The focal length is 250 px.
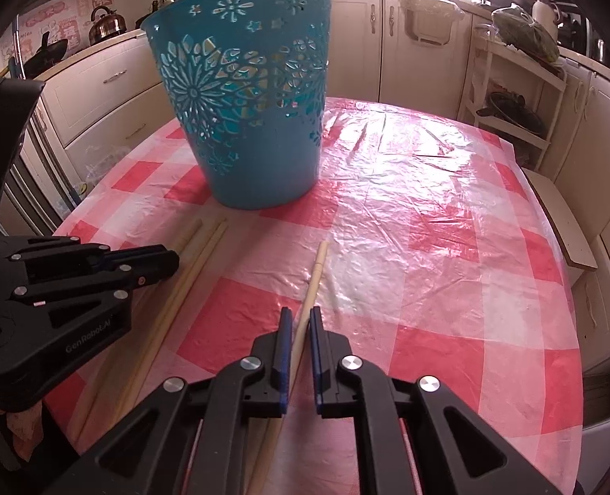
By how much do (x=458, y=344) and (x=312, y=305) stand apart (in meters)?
0.085

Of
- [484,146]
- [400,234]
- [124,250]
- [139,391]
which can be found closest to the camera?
[139,391]

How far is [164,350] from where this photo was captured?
116 millimetres

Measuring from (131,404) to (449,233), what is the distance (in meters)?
0.233

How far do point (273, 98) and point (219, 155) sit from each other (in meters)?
0.052

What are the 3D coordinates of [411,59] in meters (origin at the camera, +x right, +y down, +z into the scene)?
(0.425, -0.758, 0.711)

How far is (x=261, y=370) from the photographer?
73 mm

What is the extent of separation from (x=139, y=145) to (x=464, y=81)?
1112 millimetres

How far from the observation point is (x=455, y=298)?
0.126 metres

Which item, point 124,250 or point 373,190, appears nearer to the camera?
point 124,250

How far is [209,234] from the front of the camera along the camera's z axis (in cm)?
17.1

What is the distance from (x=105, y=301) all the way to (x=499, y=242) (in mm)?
243

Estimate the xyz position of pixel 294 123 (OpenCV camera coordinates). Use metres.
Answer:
(-0.006, -0.076, 0.139)

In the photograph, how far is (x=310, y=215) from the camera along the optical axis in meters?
0.178

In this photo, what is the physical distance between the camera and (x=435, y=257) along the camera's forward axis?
0.481 feet

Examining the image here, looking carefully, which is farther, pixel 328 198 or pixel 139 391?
pixel 328 198

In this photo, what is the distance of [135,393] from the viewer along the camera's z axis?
9.7cm

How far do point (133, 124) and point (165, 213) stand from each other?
45.94 inches

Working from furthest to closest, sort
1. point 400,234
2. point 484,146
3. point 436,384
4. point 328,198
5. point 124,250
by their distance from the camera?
point 484,146, point 328,198, point 400,234, point 124,250, point 436,384

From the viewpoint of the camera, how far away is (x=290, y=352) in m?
0.087

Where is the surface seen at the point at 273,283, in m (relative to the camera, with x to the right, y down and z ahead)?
(-0.018, 0.021, 0.143)

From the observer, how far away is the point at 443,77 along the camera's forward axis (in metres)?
0.716

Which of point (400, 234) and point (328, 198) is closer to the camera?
point (400, 234)
